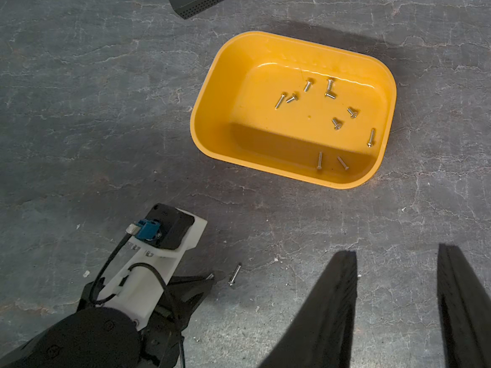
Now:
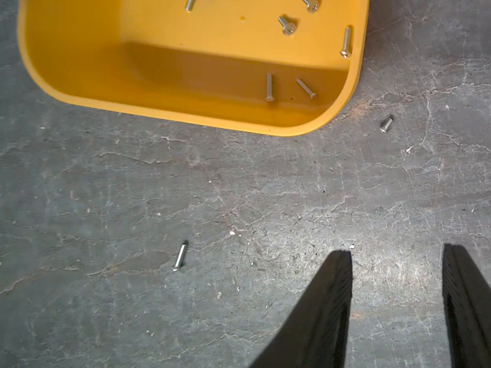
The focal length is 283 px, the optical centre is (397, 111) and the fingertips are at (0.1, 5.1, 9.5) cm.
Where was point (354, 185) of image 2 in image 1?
[366, 230]
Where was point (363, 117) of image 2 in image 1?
[376, 185]
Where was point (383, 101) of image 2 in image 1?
[389, 176]
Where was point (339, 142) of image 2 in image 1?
[359, 200]
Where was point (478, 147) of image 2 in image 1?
[446, 211]
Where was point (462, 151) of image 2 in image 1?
[436, 213]
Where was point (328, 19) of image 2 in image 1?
[361, 123]
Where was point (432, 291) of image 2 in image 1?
[412, 313]
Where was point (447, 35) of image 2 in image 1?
[430, 140]
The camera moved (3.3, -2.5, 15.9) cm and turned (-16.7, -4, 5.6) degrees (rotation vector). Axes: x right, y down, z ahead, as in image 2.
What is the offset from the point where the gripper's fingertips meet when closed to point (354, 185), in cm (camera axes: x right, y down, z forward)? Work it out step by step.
Match in image 1: (366, 230)
Lens distortion: small, but non-square pixels can throw off triangulation
Depth by eye ~ 25.0 cm
Right of the camera ~ -3.8 cm
Down from the camera ~ 6.1 cm
From the fingertips = (right, down, depth) - fingertips = (-3.8, 6.1, 25.0) - (0.1, 5.1, 9.5) = (-3.9, 1.0, 15.5) cm
Between the fingers? no
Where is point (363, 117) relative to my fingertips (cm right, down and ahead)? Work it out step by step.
Match in image 1: (376, 185)
Lens distortion: small
Without the rotation = (376, 185) rotated by (16.7, 4, -5.6) degrees = (399, 102)
Disparity in x = 399 - 363 = 36 px
Pixels from centre = 399 - 397 = 2 px
Depth = (focal length * move right - pixels from centre * move ahead) / disparity = (283 * 3.3 - 2 * 15.9) / 36 = (933.9 - 31.8) / 36 = 902.1 / 36 = 25.1 cm
Right of the camera = (x - centre x) * depth / focal length = (363 - 397) * 25.1 / 283 = -3.0 cm
Down from the camera = (y - centre y) * depth / focal length = (117 - 111) * 25.1 / 283 = 0.5 cm
From the fingertips = (right, down, depth) - fingertips = (-3.0, 0.5, 25.1) - (0.1, 5.1, 9.5) = (-3.1, -4.6, 15.6) cm
Between the fingers? no
